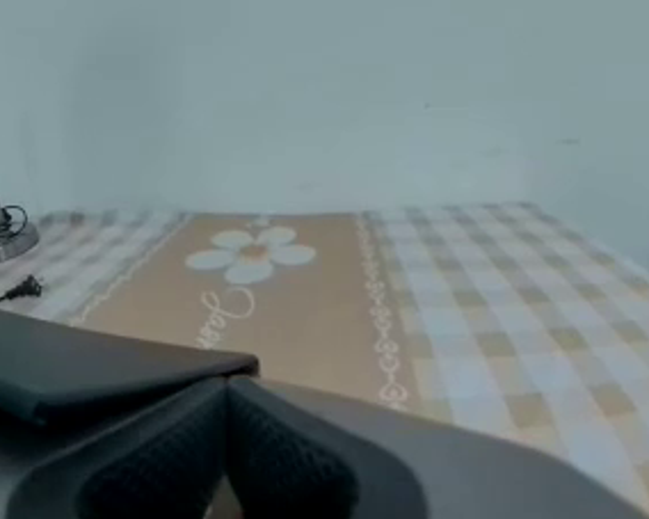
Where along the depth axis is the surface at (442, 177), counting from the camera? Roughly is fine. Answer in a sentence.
Its depth is about 61 cm.
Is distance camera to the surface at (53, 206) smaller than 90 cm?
yes
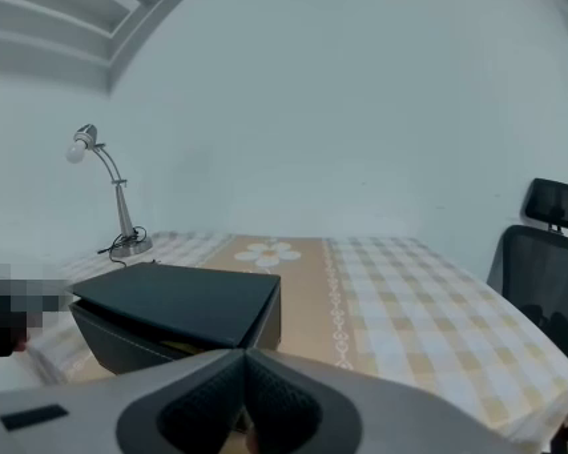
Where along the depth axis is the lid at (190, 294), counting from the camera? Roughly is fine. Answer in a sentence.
Its depth is about 15 cm.
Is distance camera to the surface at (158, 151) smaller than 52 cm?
no
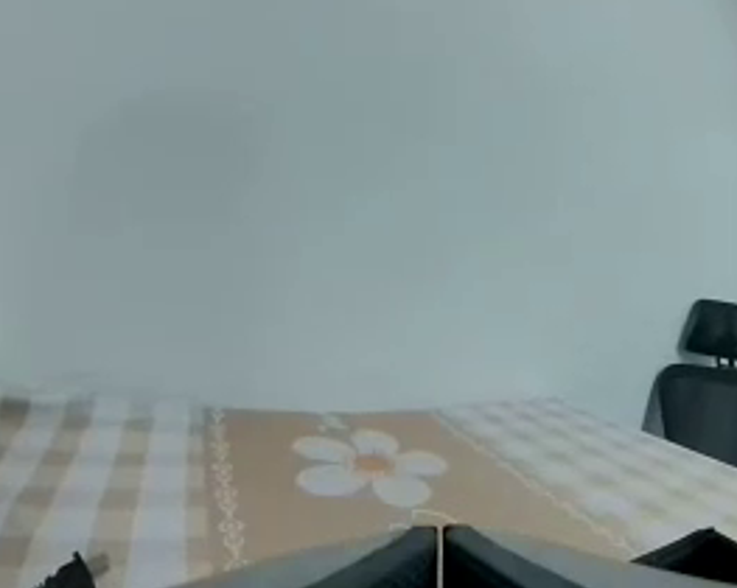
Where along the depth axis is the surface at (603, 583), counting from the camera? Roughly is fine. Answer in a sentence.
Its depth is about 6 cm.
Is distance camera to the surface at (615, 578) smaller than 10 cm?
yes
